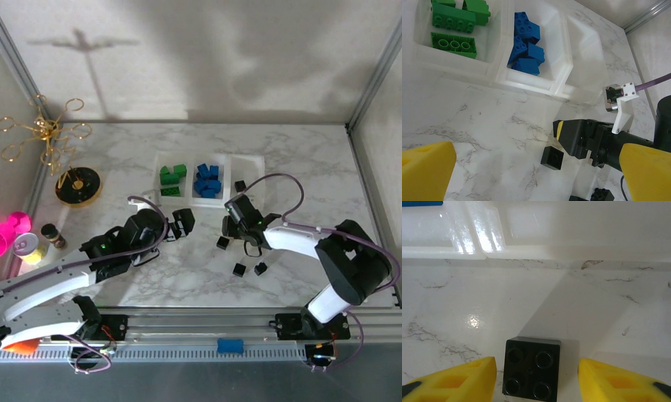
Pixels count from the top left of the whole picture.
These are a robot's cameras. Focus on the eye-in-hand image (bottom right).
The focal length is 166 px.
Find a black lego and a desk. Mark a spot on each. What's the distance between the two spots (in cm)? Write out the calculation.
Black lego: at (531, 374), depth ~ 9.0 cm
Desk: at (465, 306), depth ~ 12.5 cm
Offset in the image plane ~ 6.3 cm
Depth offset = 12.5 - 9.0 = 3.5 cm
Straight-line distance = sqrt(offset in the image plane**2 + depth offset**2) = sqrt(6.3**2 + 3.5**2) = 7.2 cm
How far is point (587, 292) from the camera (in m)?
0.11
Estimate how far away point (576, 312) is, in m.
0.11
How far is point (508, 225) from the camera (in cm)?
7.8
